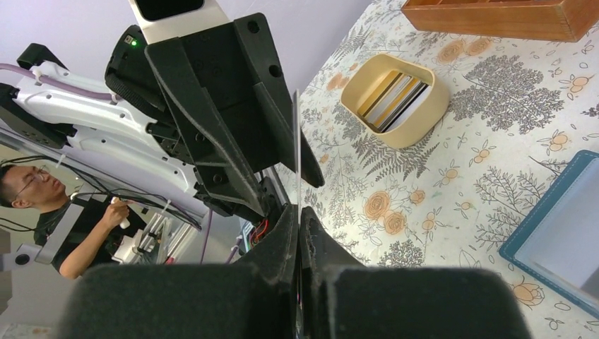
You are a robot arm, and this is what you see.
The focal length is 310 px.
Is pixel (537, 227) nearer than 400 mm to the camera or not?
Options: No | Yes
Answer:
Yes
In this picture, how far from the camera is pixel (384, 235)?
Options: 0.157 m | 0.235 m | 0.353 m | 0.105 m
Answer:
0.353 m
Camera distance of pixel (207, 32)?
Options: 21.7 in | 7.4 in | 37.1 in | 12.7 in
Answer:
7.4 in
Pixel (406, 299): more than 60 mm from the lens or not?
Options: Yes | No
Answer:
No
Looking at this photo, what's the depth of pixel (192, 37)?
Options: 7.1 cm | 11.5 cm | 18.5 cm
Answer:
18.5 cm
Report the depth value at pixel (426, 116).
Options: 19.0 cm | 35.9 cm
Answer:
35.9 cm
